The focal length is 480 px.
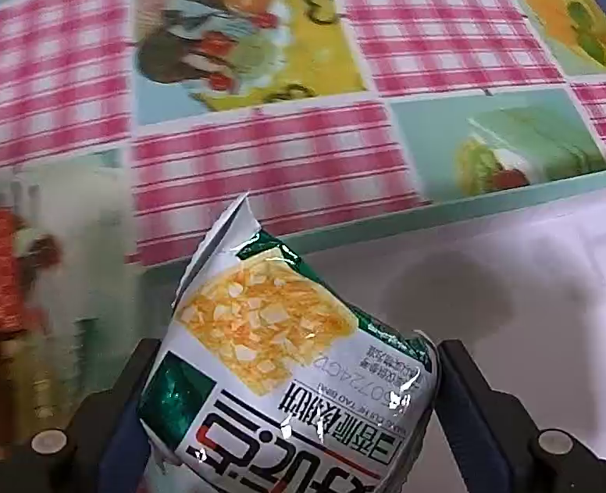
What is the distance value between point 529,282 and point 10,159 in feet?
0.829

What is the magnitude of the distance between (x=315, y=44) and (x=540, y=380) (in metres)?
0.197

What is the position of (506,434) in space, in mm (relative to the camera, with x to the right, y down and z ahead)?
(36, 34, 76)

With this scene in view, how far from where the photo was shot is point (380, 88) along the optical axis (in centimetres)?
23.3

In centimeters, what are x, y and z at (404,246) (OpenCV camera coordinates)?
(4.1, 0.0, 18.8)

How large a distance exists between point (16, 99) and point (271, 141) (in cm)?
14.5

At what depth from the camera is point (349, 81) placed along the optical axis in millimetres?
233

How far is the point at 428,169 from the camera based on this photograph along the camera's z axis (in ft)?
0.707

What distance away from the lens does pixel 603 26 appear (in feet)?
0.905

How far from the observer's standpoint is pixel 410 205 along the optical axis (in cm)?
20.7

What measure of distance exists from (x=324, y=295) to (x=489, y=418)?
0.140ft

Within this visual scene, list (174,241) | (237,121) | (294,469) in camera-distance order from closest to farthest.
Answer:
(294,469), (174,241), (237,121)

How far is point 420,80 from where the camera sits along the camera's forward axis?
237 mm

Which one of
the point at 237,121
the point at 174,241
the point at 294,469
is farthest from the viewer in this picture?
the point at 237,121

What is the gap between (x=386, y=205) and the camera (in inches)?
8.15

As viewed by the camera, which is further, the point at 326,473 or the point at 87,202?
the point at 87,202

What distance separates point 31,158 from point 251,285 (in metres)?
0.171

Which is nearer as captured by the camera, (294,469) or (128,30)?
(294,469)

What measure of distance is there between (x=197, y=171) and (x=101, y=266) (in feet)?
0.196

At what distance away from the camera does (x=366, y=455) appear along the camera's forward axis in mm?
93

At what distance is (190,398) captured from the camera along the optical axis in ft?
0.299

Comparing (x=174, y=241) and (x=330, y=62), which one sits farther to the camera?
(x=330, y=62)

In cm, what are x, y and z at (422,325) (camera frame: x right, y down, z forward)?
(4.6, 3.1, 18.2)
